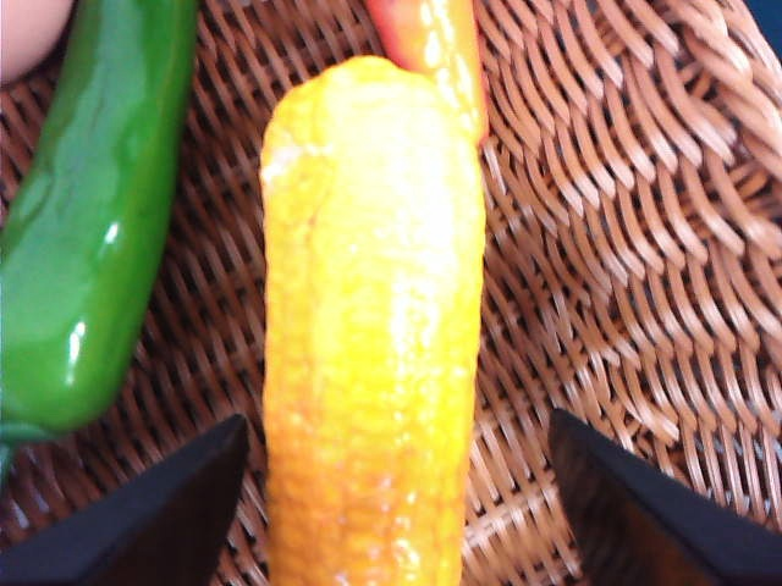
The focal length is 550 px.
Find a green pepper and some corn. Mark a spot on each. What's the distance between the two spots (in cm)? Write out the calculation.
Green pepper: at (84, 244), depth ≈ 11.8 cm
Corn: at (373, 331), depth ≈ 10.0 cm
Gap in the image plane ≈ 6.4 cm
Depth gap = 11.8 − 10.0 = 1.8 cm
Straight-line distance = √(gap in the image plane² + depth gap²) = √(6.4² + 1.8²) = 6.6 cm
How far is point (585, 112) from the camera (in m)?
0.132
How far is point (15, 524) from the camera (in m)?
0.144
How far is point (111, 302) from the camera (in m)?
0.121
